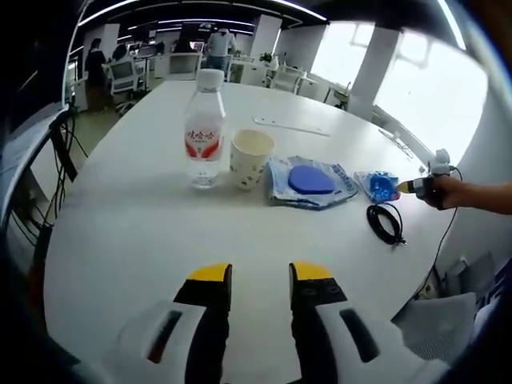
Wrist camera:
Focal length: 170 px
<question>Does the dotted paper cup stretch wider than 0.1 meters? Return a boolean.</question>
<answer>False</answer>
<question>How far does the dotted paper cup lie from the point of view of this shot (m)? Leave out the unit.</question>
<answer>0.223</answer>
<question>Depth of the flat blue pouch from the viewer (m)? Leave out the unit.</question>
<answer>0.318</answer>
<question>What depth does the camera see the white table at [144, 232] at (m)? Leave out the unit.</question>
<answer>0.180</answer>
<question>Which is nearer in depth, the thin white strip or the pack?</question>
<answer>pack</answer>
